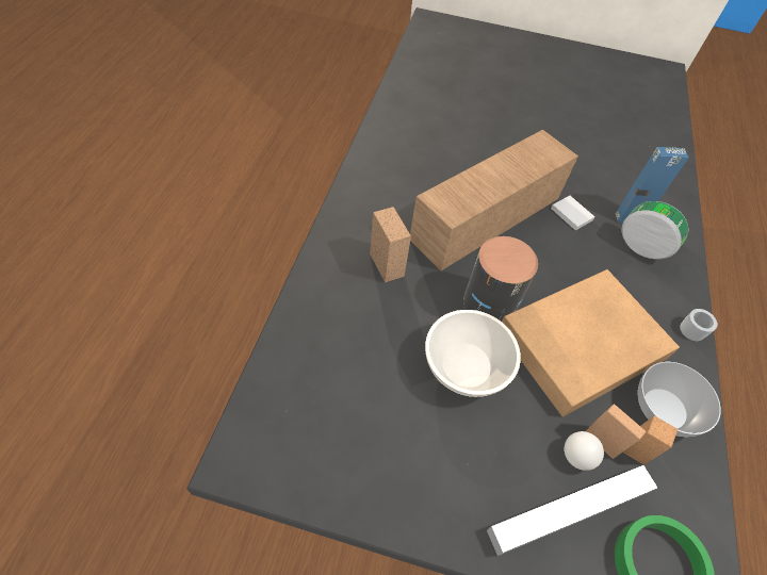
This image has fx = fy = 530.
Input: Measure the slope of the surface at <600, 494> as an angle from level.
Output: 0°
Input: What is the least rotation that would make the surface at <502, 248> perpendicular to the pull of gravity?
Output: 0°
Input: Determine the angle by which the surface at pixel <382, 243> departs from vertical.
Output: 0°
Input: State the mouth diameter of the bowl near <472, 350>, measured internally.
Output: 10.8 cm
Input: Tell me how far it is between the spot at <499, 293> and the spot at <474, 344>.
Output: 8.2 cm
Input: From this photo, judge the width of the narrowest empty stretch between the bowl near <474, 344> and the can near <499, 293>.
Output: 1.1 cm
